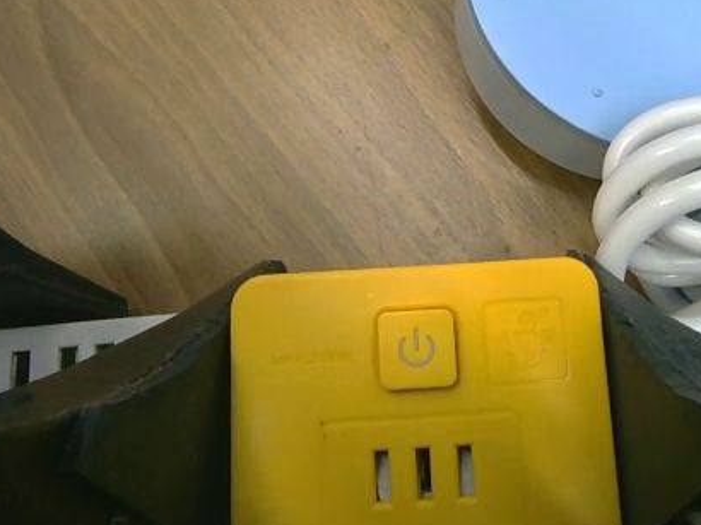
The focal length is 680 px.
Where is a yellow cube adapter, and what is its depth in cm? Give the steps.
Location: (424, 438)
Edges: (233, 427), (610, 424)
Size in the image = √((610 − 233)² + (427 − 424)²) = 377 px
Physical size ≈ 5.8 cm
Distance = focal length × physical size / size in the image = 680 × 5.8 / 377 = 10.5 cm
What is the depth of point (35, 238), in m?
0.206
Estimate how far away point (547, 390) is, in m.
0.105
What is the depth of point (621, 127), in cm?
16.1
